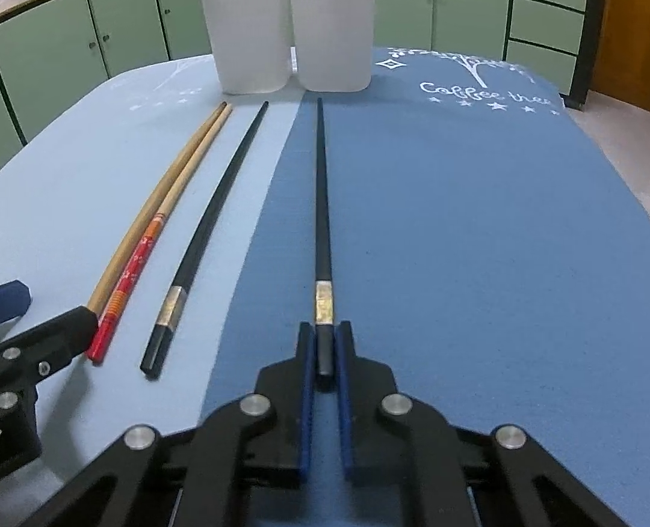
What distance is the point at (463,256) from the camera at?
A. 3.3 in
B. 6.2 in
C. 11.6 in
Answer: B
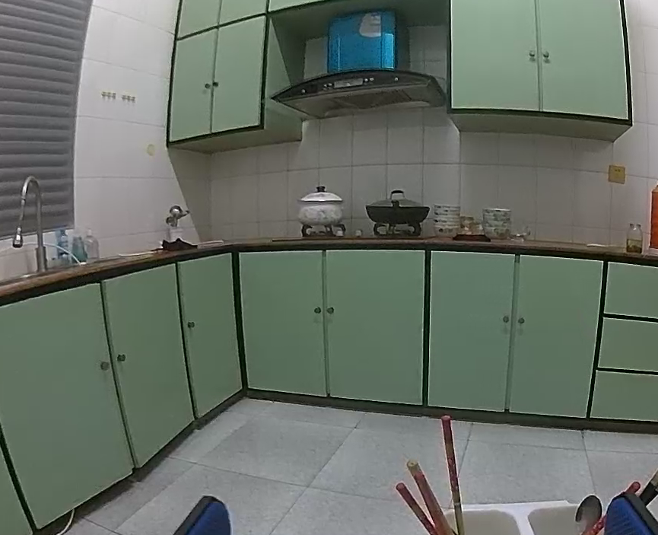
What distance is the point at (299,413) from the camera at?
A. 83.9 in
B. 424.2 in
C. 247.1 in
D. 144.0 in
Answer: A
